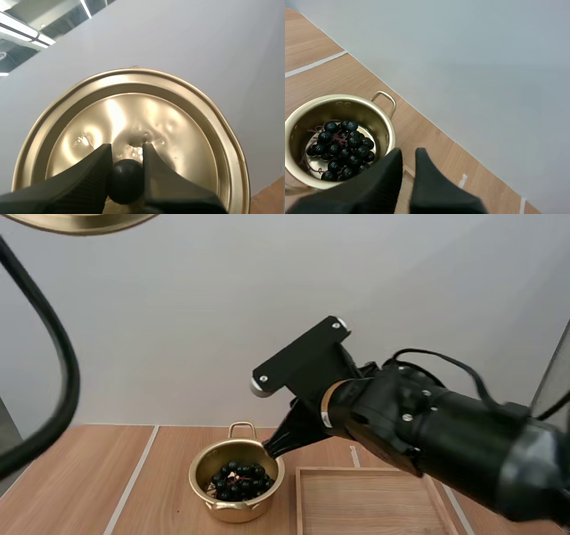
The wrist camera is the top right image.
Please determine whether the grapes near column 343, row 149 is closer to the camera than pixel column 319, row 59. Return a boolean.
true
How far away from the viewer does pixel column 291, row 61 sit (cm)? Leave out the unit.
40.0
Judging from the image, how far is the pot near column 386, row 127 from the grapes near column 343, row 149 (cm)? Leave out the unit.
7.9
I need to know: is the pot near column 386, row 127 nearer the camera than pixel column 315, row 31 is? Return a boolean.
true
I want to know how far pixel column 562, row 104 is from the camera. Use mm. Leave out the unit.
275
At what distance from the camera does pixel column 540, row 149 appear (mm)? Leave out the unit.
340
